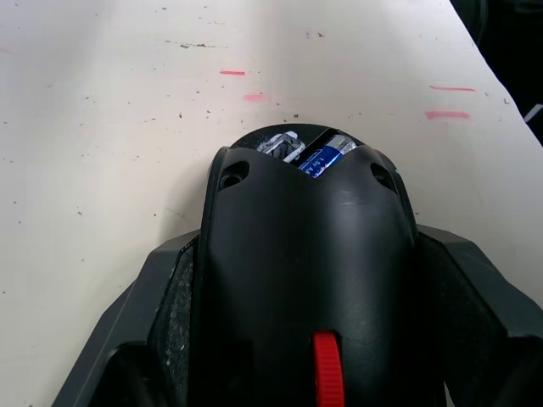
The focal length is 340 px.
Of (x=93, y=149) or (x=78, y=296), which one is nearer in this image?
(x=78, y=296)

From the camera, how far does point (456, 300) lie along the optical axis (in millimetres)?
69

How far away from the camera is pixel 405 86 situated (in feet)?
0.51

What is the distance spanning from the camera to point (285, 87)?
14.7 cm

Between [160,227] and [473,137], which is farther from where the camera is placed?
[473,137]

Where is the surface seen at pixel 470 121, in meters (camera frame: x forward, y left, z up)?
(0.145, -0.087, 0.036)

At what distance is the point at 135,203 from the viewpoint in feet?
0.35

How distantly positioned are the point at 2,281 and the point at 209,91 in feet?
0.32

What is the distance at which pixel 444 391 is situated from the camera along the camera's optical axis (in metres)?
0.07

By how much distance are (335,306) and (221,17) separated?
162mm

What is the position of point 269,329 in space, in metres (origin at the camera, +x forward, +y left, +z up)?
(0.071, 0.001, -0.027)

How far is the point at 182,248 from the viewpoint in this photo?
80 mm

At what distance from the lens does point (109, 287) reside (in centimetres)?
9.3

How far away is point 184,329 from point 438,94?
5.85 inches

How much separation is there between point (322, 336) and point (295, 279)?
0.53 inches

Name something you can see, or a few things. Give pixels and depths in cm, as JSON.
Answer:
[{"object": "blue battery", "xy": [326, 157], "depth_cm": 10.2}, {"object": "receiver", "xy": [281, 147], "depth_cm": 10.8}]

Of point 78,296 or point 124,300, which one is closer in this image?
point 124,300

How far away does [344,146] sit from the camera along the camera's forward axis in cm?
10.7
